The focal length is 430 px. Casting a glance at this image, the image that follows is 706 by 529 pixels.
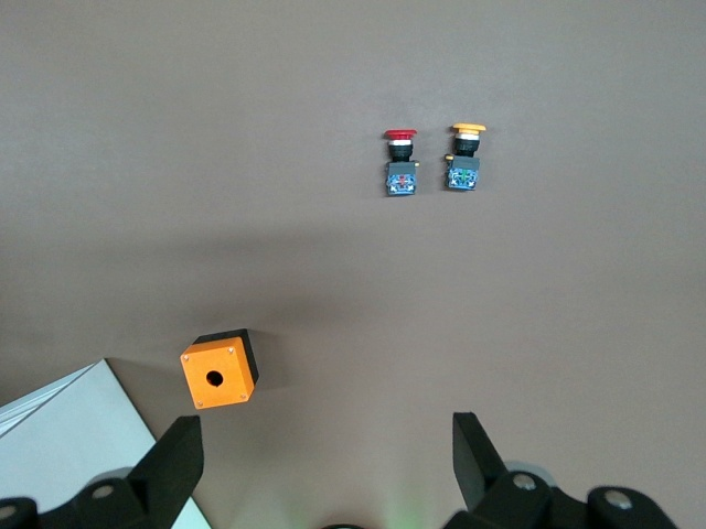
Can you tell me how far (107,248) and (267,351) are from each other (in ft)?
0.836

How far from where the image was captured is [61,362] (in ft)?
1.982

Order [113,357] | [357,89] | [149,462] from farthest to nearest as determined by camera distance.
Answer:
1. [113,357]
2. [357,89]
3. [149,462]

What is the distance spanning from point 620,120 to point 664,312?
0.882 feet

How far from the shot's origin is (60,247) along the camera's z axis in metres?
0.568

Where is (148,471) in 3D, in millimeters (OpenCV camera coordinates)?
(-56, 56, 115)

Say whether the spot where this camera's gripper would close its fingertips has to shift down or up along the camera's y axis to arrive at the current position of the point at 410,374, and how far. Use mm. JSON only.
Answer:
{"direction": "down", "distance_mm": 93}

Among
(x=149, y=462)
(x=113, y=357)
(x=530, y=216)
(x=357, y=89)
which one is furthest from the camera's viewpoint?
(x=113, y=357)

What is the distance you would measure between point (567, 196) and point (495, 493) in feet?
1.721

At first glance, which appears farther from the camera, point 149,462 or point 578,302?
point 578,302

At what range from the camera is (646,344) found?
59.2 centimetres

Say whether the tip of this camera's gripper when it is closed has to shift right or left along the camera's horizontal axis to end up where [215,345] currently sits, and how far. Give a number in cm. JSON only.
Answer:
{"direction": "left", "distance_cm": 16.8}

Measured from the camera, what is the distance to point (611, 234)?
0.557 m

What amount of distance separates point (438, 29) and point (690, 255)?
1.449 ft

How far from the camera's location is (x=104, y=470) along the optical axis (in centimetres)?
51.2

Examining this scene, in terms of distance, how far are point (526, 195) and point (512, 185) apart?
0.076ft

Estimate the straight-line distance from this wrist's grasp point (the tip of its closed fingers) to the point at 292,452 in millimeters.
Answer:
528

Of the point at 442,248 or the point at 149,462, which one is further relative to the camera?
the point at 442,248

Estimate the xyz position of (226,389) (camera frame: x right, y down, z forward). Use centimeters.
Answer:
(-16.4, 15.8, 54.3)

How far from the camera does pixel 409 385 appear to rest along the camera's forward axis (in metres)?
0.609

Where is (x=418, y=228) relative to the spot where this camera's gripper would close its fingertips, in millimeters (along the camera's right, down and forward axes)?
(93, -109, 394)

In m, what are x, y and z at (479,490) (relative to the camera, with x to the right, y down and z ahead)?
(0.035, 0.063, 0.119)

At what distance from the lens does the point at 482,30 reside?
0.503 metres

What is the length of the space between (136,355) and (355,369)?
31.2cm

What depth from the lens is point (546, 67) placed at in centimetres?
51.1

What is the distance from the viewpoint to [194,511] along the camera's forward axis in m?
0.646
